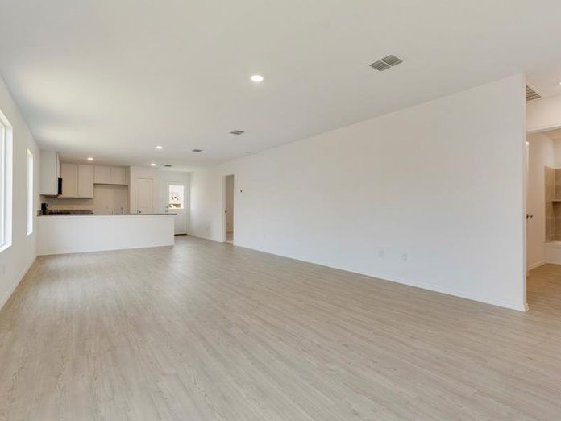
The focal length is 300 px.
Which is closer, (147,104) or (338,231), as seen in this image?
(147,104)

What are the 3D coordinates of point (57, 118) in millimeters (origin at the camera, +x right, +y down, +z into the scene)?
(-3640, -1496, 5013)

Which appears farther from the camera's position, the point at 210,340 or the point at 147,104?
the point at 147,104

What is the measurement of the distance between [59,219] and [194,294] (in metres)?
5.56

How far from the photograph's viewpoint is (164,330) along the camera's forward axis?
279cm

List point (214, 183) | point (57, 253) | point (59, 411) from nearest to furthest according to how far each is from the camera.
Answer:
point (59, 411), point (57, 253), point (214, 183)

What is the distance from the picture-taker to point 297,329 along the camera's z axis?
9.25 feet

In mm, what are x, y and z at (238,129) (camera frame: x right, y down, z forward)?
(-777, -1498, 5621)

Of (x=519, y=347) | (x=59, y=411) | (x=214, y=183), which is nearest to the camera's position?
(x=59, y=411)

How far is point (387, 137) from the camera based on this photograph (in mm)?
4730

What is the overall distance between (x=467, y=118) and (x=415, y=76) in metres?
1.00

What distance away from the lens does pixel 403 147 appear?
4504mm

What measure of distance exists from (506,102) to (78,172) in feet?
35.8

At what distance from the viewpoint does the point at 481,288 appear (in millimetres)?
3633

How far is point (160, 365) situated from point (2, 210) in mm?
3218

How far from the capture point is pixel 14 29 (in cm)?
251

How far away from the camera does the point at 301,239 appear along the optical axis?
650 cm

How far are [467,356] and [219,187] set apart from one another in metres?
8.44

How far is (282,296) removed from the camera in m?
3.88

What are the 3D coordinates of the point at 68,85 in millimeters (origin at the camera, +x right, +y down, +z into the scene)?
(-2530, -1485, 3656)

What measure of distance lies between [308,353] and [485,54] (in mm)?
3191

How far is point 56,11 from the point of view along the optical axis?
2.27 m

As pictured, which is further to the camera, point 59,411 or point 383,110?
point 383,110
